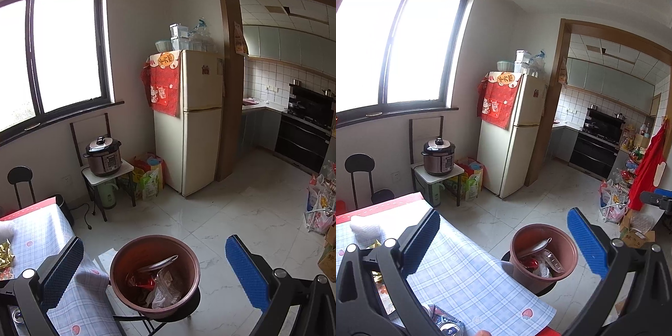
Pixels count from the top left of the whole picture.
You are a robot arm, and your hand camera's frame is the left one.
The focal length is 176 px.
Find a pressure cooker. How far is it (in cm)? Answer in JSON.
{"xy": [104, 156], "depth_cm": 125.6}
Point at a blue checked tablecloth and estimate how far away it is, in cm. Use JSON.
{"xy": [39, 233], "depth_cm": 53.3}
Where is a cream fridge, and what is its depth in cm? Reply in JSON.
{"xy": [195, 119], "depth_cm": 132.9}
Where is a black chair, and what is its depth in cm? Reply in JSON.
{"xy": [20, 174], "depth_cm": 95.5}
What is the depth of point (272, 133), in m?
2.30
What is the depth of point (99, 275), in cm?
43.1
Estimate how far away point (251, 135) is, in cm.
237.7
